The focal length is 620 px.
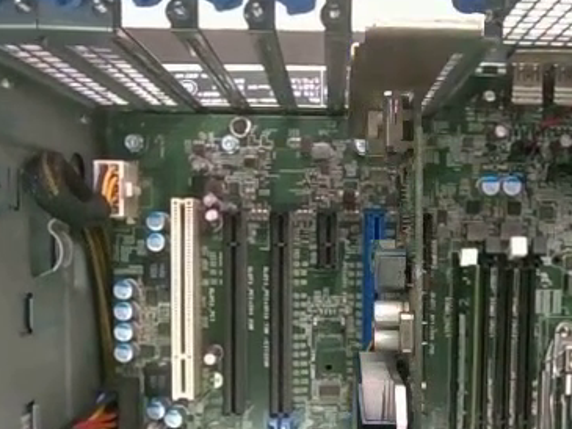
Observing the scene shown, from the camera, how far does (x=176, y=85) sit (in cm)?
23.6

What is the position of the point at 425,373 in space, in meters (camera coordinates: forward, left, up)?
(0.267, -0.062, -0.071)

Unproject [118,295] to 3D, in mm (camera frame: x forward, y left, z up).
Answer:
(271, 71, -35)

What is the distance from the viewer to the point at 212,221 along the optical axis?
0.272m

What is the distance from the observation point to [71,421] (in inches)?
9.38

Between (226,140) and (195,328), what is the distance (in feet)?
0.272

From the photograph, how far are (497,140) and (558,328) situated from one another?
0.089 meters

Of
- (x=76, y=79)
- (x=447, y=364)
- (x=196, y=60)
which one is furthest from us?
(x=447, y=364)

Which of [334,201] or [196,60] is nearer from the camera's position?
[196,60]

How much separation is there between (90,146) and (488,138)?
0.560 feet

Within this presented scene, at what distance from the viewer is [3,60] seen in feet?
0.663

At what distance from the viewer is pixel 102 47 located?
0.190 m

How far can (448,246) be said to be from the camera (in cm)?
26.9

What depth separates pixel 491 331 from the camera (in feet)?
0.867

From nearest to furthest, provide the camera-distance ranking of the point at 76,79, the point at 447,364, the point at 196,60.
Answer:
the point at 196,60 → the point at 76,79 → the point at 447,364

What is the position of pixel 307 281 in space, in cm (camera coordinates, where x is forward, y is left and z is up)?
(27.3, -1.0, -3.0)

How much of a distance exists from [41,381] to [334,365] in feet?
0.385

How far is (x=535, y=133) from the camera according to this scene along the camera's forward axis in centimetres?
26.5

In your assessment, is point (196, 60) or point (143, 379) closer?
point (196, 60)

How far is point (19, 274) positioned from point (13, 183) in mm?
31

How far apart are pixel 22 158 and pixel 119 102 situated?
0.055 m

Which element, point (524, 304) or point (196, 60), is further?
point (524, 304)

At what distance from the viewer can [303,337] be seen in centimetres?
27.2
